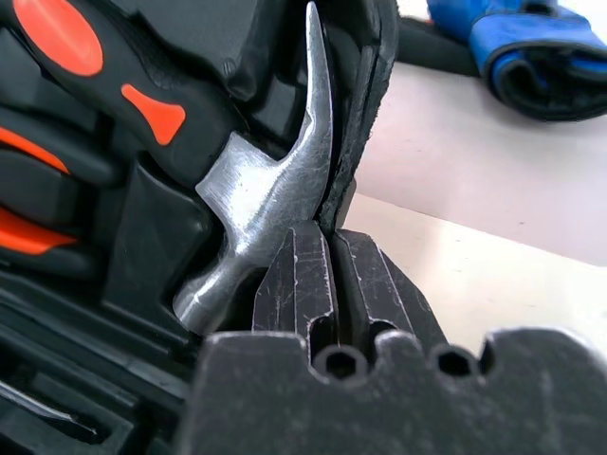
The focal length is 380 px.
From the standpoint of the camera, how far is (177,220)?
3.87 inches

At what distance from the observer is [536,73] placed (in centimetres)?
24.7

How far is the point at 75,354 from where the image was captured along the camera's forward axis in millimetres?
98

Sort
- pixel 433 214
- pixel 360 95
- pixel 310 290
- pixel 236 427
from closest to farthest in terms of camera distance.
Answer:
pixel 236 427 < pixel 310 290 < pixel 360 95 < pixel 433 214

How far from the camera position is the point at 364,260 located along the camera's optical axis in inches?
2.83

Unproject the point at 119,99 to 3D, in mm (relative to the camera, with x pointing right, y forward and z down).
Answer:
(-57, 116, -38)

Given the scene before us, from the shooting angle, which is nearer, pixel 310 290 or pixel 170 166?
pixel 310 290

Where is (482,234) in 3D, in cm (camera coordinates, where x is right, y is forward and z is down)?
(10.0, 20.9, 0.6)

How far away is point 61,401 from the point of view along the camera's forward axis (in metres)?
0.093

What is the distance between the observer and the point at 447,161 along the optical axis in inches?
9.82

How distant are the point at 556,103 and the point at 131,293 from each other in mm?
279

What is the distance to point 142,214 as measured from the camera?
0.101 m

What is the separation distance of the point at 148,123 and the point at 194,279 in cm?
4.4

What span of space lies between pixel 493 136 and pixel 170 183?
9.77 inches

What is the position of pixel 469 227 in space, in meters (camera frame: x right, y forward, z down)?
(0.094, 0.212, 0.003)

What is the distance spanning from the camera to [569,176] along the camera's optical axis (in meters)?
0.243

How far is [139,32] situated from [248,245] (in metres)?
0.064

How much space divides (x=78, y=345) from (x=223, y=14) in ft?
0.302

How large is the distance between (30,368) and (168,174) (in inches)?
2.50

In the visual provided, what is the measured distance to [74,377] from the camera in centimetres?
9.6

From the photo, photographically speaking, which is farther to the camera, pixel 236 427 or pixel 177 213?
pixel 177 213

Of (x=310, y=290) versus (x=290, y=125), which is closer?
(x=310, y=290)

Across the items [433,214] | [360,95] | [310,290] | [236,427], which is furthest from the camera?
[433,214]
